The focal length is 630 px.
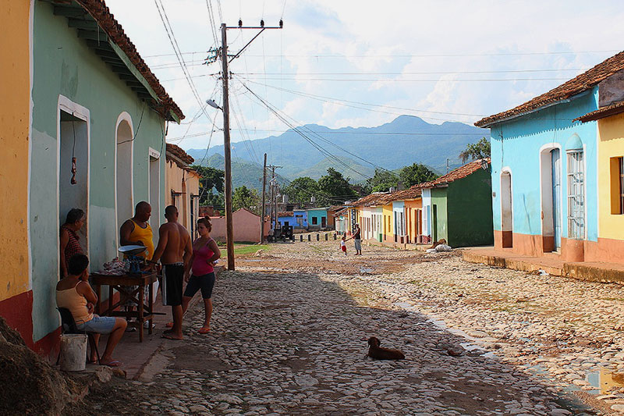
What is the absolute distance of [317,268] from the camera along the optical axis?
65.0ft

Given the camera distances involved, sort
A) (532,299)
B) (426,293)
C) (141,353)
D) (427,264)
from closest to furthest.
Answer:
(141,353)
(532,299)
(426,293)
(427,264)

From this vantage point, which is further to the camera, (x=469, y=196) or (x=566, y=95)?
(x=469, y=196)

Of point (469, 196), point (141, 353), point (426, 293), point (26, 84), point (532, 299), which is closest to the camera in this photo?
point (26, 84)

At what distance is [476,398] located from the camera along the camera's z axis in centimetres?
525

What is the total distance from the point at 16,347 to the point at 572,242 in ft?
43.8

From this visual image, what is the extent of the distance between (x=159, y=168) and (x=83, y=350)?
7526mm

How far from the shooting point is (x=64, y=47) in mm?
5949

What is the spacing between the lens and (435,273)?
54.6 ft

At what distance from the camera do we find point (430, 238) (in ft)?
98.7

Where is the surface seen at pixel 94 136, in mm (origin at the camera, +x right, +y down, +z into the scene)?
(-2450, -809, 7156)

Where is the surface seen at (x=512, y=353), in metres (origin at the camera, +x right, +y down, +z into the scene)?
(2.21, 1.61, 7.00)

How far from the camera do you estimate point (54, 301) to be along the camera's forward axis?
5.60 metres

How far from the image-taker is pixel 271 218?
185 ft

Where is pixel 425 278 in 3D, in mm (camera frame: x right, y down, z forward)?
(2801, 1733, 15664)

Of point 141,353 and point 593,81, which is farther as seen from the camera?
point 593,81

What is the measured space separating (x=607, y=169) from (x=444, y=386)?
925 centimetres

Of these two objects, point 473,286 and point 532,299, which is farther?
point 473,286

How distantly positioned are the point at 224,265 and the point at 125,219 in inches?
357

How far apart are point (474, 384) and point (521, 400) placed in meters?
0.55

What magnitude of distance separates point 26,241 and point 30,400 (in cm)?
177

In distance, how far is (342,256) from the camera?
27312 millimetres

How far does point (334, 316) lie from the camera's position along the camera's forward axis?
9.78m
